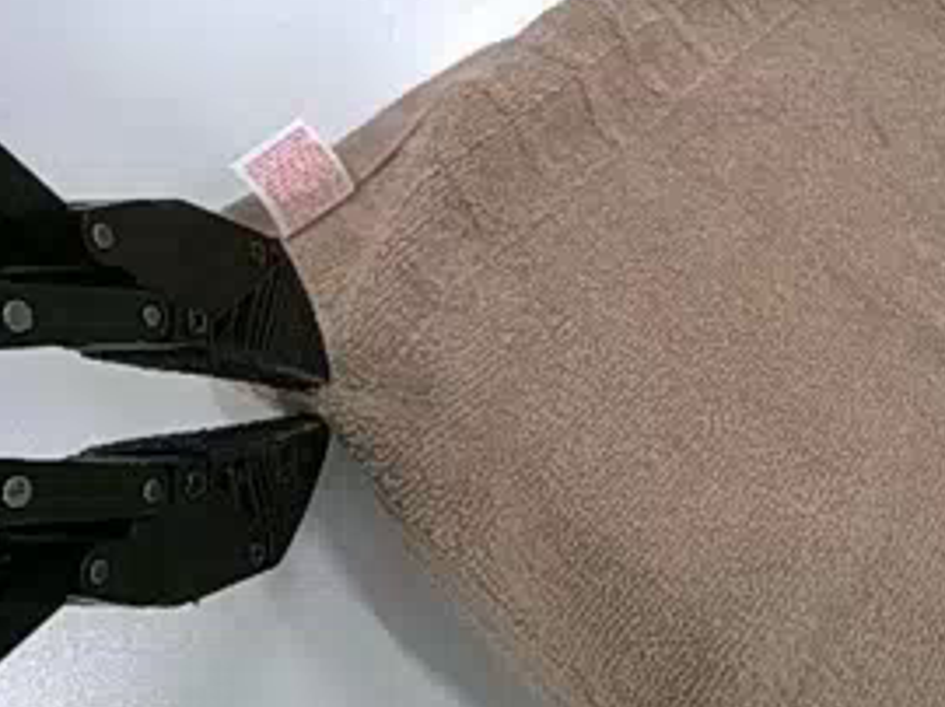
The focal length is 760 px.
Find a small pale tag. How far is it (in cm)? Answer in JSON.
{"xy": [292, 169], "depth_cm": 24.0}
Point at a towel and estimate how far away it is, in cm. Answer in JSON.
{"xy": [824, 400], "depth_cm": 24.0}
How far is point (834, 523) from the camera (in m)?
0.22
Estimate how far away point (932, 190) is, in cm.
28.4
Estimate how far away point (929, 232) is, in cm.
27.5
